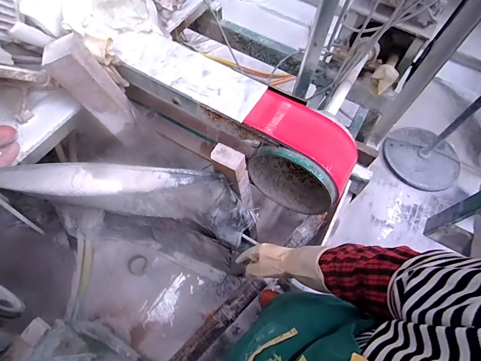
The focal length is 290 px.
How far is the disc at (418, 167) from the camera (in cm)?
164.1
